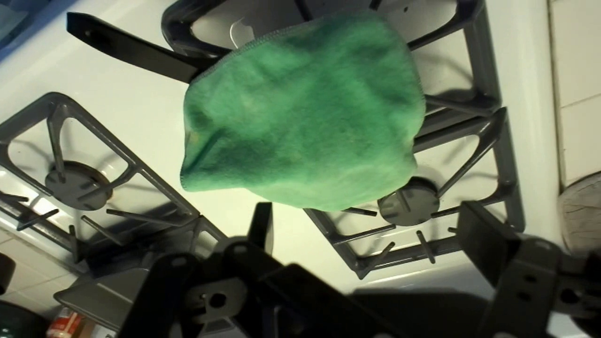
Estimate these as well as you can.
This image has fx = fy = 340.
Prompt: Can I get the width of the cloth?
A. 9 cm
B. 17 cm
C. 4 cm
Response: B. 17 cm

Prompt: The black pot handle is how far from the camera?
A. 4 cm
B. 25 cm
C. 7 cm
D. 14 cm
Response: B. 25 cm

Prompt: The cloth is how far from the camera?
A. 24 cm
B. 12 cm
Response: A. 24 cm

